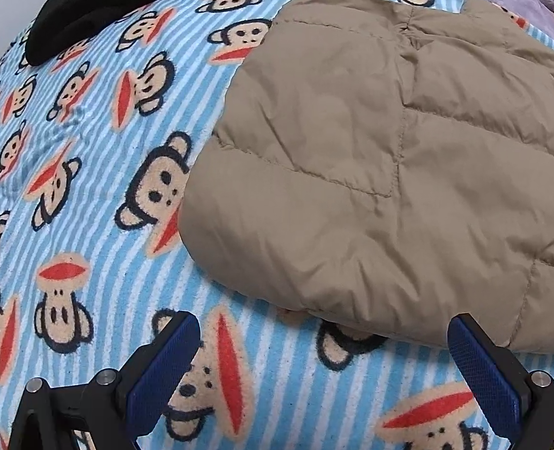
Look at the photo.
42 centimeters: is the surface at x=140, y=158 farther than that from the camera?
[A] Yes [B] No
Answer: B
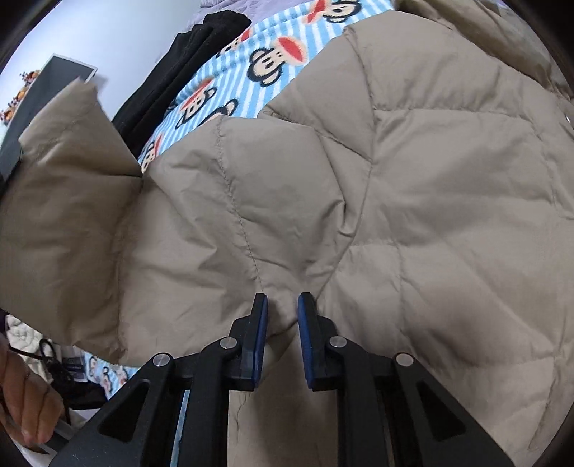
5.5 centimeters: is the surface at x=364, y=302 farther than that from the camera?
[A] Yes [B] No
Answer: A
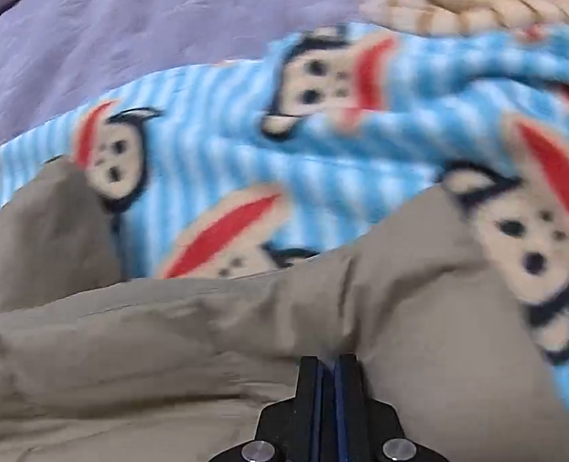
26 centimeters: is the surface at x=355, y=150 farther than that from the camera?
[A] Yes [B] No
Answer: B
